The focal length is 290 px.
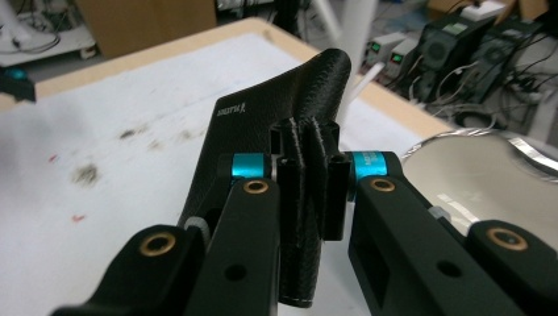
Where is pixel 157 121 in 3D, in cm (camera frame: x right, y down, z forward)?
(-15.4, -4.5, 36.2)

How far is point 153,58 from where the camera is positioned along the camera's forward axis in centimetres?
47.8

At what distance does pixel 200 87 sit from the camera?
414 millimetres

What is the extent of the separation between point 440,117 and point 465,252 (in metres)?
1.52

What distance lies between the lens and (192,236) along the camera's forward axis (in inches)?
2.47

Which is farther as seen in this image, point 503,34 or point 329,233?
point 503,34

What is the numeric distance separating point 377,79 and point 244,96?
160.6cm

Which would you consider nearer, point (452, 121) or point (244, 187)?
point (244, 187)

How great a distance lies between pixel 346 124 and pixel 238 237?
328 millimetres

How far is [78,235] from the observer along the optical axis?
25.8 cm

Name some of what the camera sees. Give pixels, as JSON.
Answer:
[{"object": "shiny bowl", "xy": [486, 178]}]

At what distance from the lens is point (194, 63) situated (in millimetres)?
456

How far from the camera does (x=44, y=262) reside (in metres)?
0.24

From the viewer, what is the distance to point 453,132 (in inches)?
8.12

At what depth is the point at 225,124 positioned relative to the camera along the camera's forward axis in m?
0.17

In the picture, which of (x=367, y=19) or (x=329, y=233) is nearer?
(x=329, y=233)

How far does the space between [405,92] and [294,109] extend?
4.938 ft

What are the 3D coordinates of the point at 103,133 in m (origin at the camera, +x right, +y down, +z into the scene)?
(-0.214, -0.029, 0.347)
